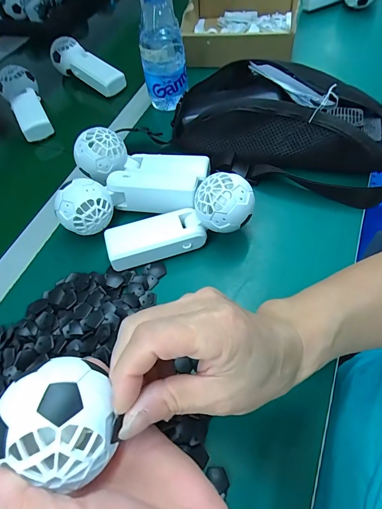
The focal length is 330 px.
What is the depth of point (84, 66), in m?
0.565
